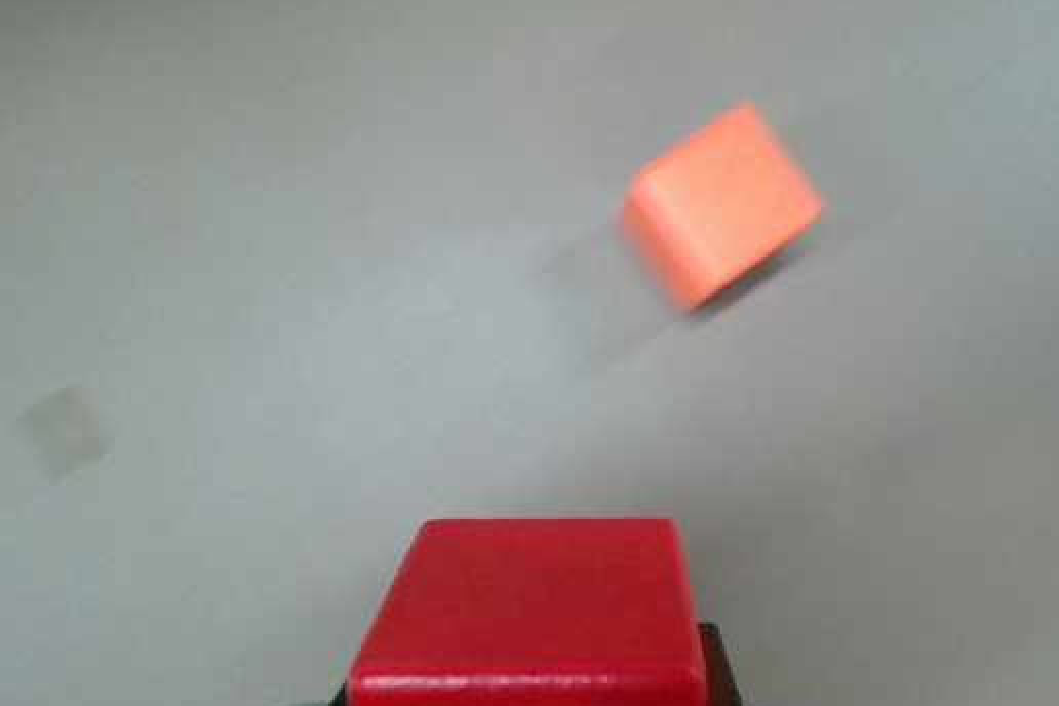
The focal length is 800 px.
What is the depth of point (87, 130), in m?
0.30
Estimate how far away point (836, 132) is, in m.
0.33
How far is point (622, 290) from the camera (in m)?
0.32
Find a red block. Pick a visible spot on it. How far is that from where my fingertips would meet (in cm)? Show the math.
Where the fingertips would meet: at (547, 664), depth: about 16.4 cm
Red block: at (524, 692), depth: about 11.0 cm
Forward = object depth - fingertip depth = 11.0 - 16.4 = -5.4 cm
Right of the fingertips: about 0.0 cm
Down from the fingertips: about -1.7 cm
Distance = sqrt(forward^2 + right^2 + down^2) = sqrt((-5.4)^2 + 0.0^2 + (-1.7)^2) = 5.7 cm
